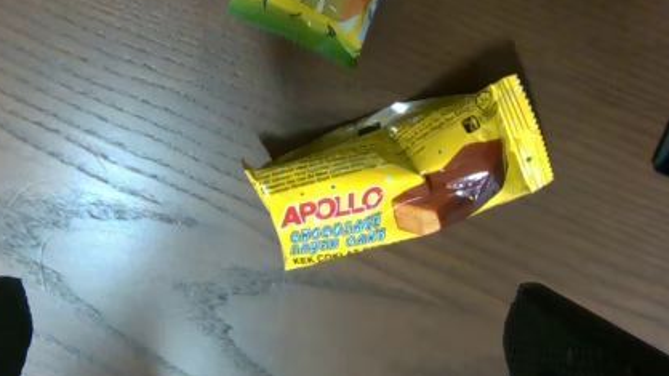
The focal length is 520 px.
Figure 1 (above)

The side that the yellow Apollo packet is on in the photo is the right.
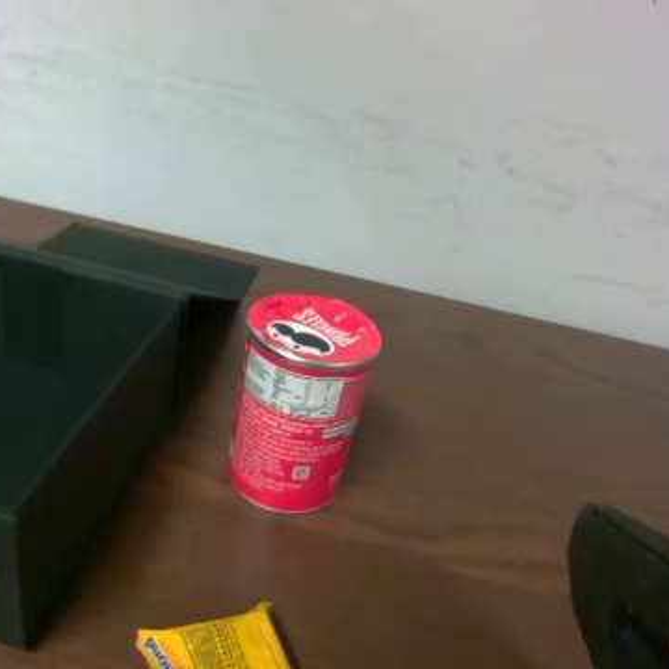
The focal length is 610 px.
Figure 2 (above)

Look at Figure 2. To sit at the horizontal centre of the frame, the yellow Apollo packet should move right.
